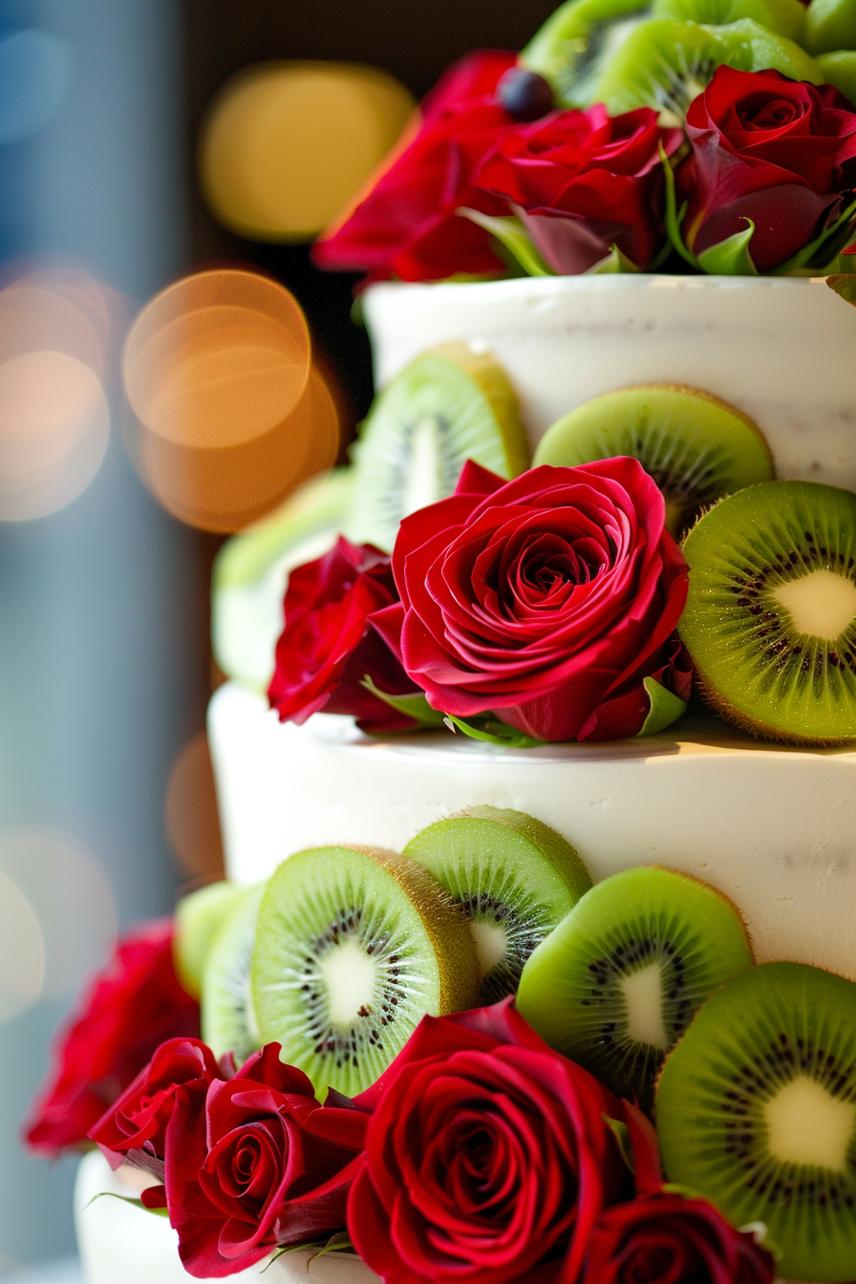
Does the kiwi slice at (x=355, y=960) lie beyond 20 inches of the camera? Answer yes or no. No
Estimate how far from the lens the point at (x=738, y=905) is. 35.4 centimeters
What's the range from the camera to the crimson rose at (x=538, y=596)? 34.4 centimeters
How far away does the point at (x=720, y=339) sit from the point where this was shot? 37.7 centimeters
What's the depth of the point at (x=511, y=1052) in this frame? 32.5 centimeters
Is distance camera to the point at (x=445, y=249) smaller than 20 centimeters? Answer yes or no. No
